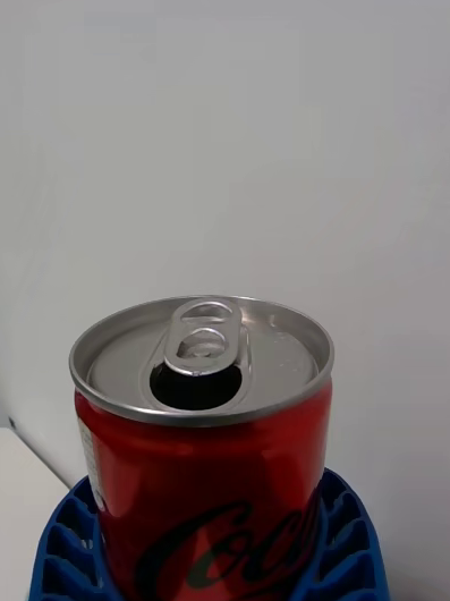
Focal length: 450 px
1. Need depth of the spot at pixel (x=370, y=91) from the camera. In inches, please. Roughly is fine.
about 8 inches
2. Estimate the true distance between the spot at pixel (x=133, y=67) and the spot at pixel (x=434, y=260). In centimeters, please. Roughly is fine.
about 23 centimeters
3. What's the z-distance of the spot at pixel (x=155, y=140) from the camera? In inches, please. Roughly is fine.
about 12 inches
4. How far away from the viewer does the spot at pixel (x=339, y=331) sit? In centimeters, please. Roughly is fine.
about 23 centimeters
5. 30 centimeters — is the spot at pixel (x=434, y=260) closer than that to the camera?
yes
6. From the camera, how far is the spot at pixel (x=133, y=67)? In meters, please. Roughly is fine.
about 0.29 meters
